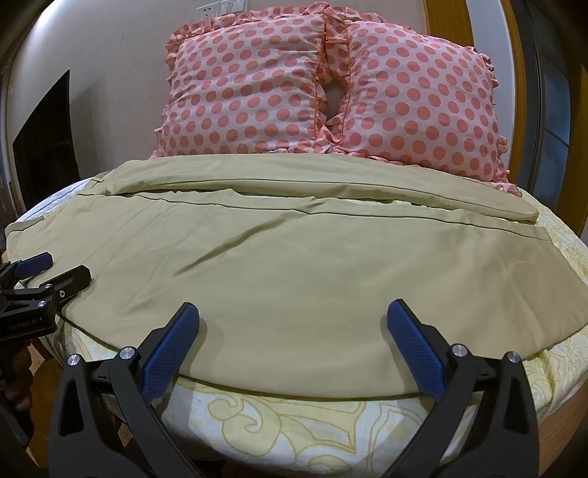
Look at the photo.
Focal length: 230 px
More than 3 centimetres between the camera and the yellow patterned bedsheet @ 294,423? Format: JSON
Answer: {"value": true}
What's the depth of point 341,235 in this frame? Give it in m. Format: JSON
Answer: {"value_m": 0.182}
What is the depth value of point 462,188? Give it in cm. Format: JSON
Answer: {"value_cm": 30.2}
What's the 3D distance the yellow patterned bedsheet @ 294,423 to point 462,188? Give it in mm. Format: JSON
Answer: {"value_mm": 406}
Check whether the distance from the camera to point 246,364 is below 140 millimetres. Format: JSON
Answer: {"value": true}
